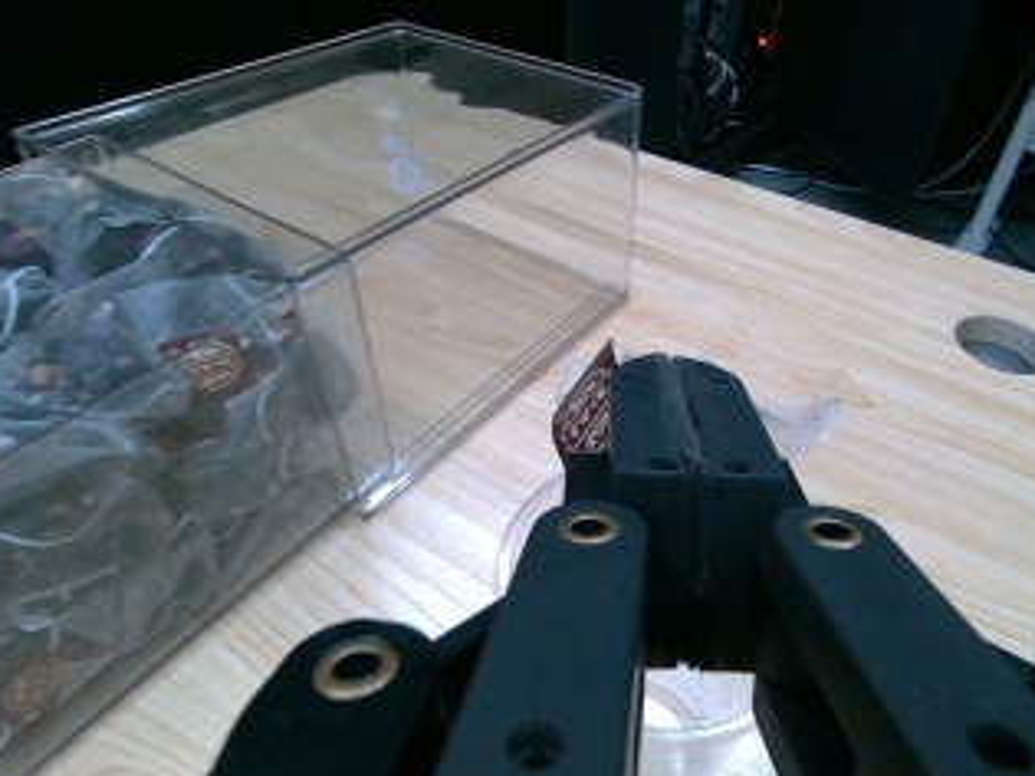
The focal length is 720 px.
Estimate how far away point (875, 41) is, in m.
1.569
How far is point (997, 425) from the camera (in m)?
0.330
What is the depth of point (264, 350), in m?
0.212
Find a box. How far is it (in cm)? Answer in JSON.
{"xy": [198, 346], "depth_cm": 20.3}
